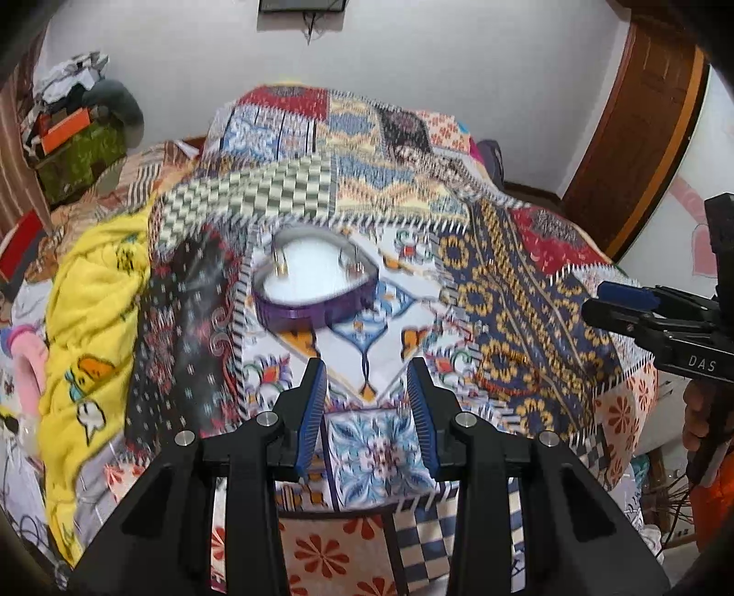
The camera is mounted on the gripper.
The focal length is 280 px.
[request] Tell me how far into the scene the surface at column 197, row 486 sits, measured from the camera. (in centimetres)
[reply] 5.0 cm
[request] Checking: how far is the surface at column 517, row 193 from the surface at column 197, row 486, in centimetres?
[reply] 224.7 cm
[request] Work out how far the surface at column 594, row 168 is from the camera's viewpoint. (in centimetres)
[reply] 140.5 cm
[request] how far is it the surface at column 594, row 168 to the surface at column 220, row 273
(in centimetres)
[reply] 232.7 cm
